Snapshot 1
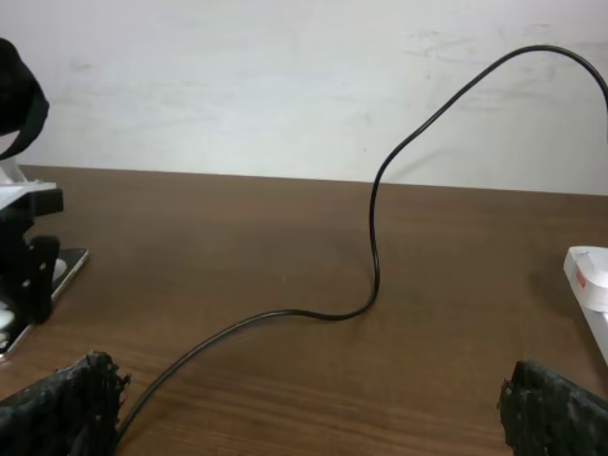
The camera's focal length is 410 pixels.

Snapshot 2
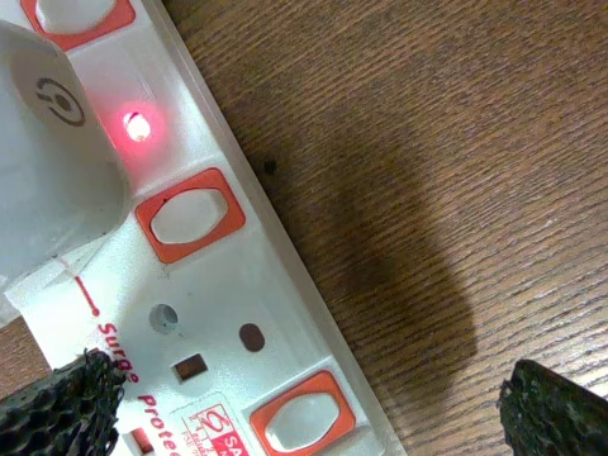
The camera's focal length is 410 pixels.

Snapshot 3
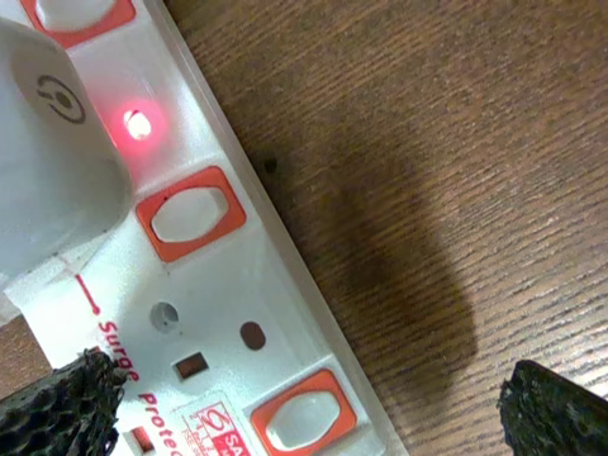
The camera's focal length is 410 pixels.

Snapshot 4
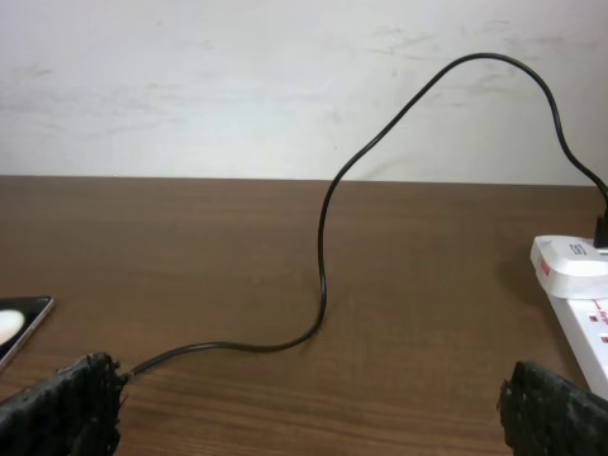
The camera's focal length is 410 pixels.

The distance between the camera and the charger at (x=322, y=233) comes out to 18.7 inches.
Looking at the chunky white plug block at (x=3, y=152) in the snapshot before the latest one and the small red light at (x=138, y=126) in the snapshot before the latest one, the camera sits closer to the chunky white plug block.
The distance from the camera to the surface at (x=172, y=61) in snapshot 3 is 3.8 inches.
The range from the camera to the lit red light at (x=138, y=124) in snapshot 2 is 3.7 inches.
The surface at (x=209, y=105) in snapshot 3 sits 4.1 inches from the camera.
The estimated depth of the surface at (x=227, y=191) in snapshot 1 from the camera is 24.5 inches.
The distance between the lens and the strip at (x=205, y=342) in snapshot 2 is 3.8 inches.
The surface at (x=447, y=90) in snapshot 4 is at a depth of 21.4 inches.
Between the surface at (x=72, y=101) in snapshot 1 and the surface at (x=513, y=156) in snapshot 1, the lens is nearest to the surface at (x=513, y=156) in snapshot 1.
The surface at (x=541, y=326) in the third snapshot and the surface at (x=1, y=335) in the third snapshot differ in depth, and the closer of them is the surface at (x=541, y=326) in the third snapshot.
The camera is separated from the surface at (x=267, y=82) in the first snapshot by 23.4 inches.
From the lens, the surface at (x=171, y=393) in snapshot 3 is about 3.9 inches away.
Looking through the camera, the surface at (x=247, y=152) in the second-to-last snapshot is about 4.5 inches away.
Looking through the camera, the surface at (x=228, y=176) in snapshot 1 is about 26.6 inches away.
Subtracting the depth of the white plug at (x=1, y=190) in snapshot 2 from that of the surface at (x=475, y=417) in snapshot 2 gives 1.8 inches.
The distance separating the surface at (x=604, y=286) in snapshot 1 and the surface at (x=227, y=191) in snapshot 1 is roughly 18.9 inches.
